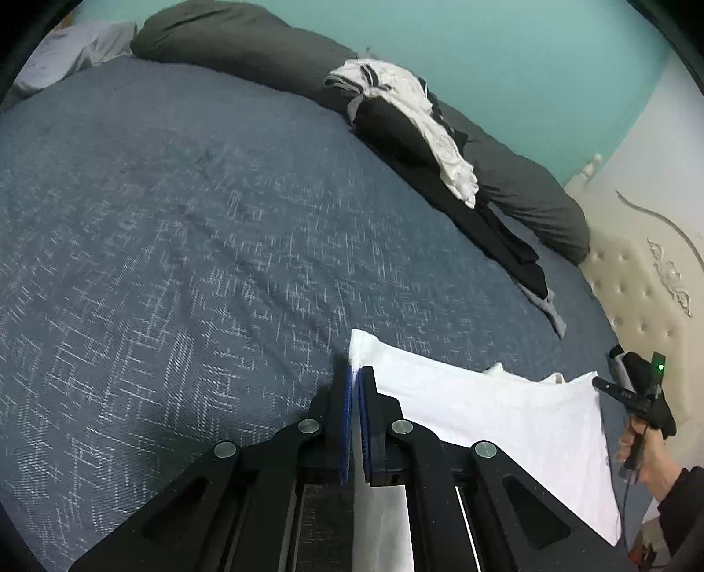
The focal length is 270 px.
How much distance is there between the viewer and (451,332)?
0.22 metres

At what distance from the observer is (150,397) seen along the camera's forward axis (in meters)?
0.09

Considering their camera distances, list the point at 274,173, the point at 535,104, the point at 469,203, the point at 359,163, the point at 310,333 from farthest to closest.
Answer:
1. the point at 535,104
2. the point at 469,203
3. the point at 359,163
4. the point at 274,173
5. the point at 310,333

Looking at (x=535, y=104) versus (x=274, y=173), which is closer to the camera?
(x=274, y=173)

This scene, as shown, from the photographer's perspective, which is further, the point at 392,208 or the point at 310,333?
the point at 392,208

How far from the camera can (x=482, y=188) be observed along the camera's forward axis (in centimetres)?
65.9

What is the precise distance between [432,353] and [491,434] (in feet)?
0.26

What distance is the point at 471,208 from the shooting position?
467 mm

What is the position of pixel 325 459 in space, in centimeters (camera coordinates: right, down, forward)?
(-0.8, 4.5, 6.6)

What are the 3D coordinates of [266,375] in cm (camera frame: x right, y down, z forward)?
(-4.2, 3.7, 12.3)

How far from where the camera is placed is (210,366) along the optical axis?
0.11m

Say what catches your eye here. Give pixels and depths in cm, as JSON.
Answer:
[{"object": "white shirt", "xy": [506, 418], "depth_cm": 17.8}, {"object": "bed", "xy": [185, 229], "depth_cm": 14.8}]

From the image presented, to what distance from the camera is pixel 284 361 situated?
133mm

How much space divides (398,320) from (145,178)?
0.765 ft

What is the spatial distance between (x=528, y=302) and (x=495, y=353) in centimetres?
21.3

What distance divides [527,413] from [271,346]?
228 mm

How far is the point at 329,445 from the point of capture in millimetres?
72

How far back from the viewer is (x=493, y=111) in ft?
2.40
